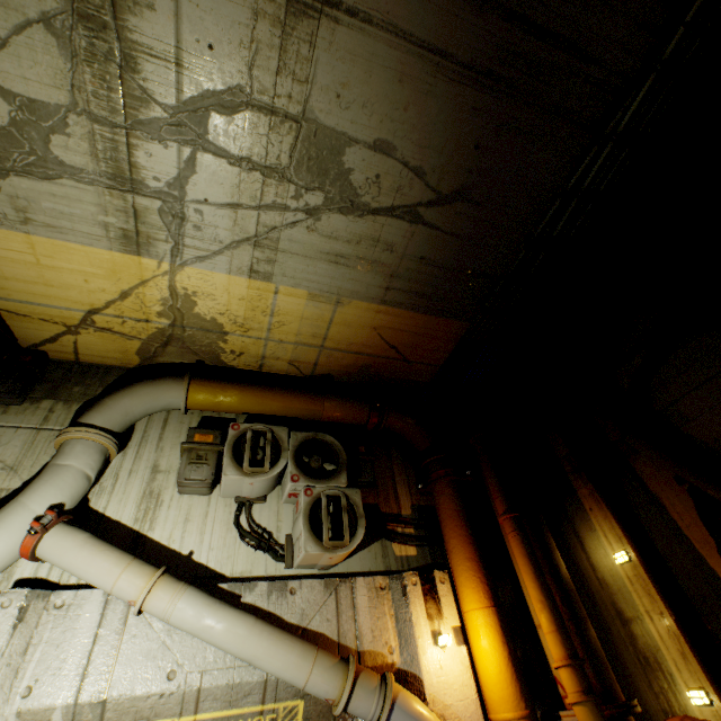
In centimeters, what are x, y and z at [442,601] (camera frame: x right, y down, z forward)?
(101, 297, 445)

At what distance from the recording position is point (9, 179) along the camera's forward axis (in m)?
3.65

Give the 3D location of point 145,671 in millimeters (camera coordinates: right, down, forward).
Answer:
(-1980, 2874, 3326)

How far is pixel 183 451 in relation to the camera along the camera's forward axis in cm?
484

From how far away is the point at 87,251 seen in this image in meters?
4.28

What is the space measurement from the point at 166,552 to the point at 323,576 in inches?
75.6

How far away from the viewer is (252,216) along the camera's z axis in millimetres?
4199

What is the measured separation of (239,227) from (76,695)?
4.72m

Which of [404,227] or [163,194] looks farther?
[404,227]

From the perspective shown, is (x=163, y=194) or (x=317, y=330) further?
(x=317, y=330)

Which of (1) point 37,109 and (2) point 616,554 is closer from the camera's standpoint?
(1) point 37,109

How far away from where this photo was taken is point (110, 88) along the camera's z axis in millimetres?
3229

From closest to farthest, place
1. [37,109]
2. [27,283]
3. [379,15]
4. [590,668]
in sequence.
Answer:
[379,15] < [37,109] < [590,668] < [27,283]

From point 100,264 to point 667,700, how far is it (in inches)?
330

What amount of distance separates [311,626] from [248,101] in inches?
214

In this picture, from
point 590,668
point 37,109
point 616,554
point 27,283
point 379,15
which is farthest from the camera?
point 616,554

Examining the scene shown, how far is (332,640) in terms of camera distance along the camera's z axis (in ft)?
12.9

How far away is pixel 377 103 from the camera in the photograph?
3535 mm

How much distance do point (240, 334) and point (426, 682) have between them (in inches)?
191

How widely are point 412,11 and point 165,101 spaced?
2.35 metres

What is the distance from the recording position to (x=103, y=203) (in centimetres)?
391

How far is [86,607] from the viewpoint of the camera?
11.5 ft

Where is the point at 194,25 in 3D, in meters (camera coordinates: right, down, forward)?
(-1.38, -2.79, 3.00)
